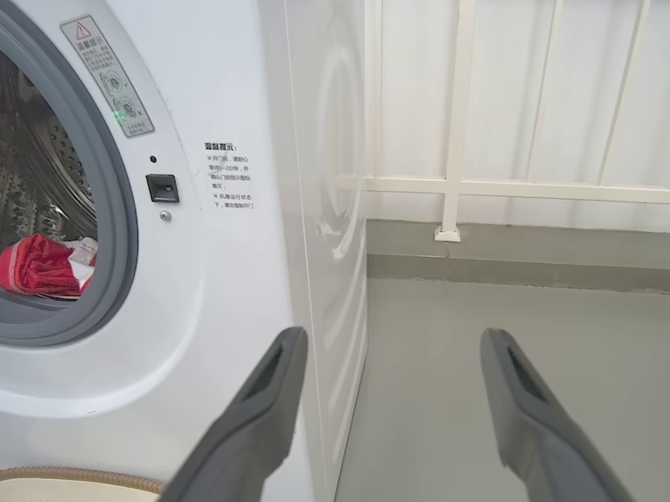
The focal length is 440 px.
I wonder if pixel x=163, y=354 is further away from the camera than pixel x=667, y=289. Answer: no
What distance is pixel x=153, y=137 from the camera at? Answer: ~35.0 centimeters
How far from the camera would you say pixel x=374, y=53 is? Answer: ~127.7 centimeters
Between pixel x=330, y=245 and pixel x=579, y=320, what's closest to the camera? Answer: pixel x=330, y=245
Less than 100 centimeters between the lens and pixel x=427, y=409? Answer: yes
